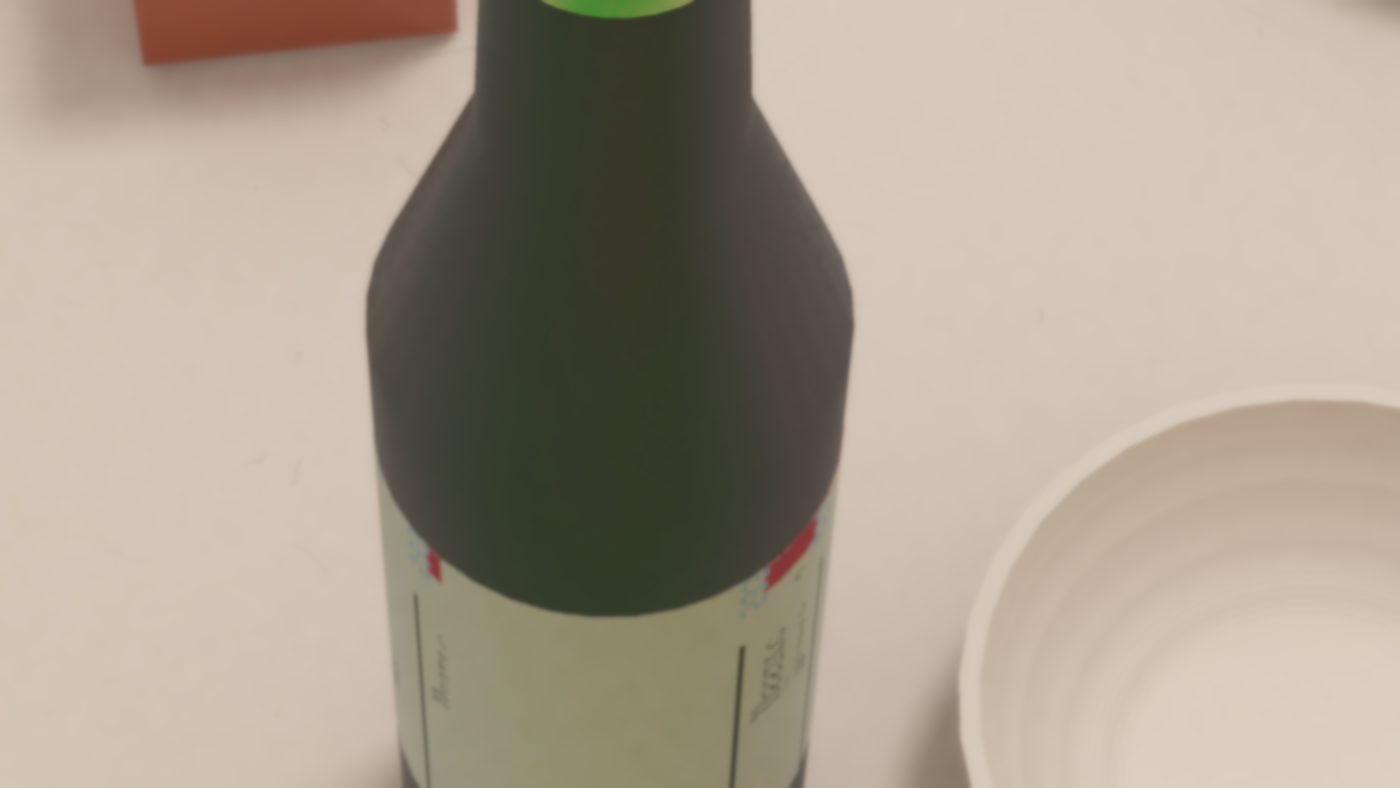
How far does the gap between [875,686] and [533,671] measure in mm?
123

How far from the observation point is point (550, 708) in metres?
0.491

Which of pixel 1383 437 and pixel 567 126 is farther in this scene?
pixel 1383 437

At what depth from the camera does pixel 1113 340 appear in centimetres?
63.3

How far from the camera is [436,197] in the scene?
0.443 m

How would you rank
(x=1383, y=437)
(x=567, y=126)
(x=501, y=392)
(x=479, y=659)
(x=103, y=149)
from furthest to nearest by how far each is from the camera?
(x=103, y=149), (x=1383, y=437), (x=479, y=659), (x=501, y=392), (x=567, y=126)

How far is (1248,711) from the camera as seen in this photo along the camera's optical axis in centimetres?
59.1

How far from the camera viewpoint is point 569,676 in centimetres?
48.3

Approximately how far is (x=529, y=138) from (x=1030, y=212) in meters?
0.242

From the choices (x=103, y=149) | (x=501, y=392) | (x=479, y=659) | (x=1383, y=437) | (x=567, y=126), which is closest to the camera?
(x=567, y=126)

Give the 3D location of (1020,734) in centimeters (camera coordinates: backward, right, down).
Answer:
(-57.4, 4.8, 5.1)

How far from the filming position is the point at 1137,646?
594 millimetres

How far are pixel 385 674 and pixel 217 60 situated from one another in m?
0.125

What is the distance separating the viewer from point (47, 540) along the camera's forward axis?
607mm

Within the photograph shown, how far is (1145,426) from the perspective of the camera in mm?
590

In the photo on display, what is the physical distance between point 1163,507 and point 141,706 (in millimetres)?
162

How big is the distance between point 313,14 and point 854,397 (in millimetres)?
115

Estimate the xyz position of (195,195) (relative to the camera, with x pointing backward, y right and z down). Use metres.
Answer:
(-0.644, -0.085, -0.033)

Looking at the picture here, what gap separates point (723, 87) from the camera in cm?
41.4

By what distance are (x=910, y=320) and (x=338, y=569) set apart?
105 millimetres

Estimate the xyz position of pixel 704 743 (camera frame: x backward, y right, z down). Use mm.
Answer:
(-504, 1, 46)

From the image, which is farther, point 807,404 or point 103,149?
point 103,149

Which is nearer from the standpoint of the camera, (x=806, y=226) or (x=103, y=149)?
(x=806, y=226)
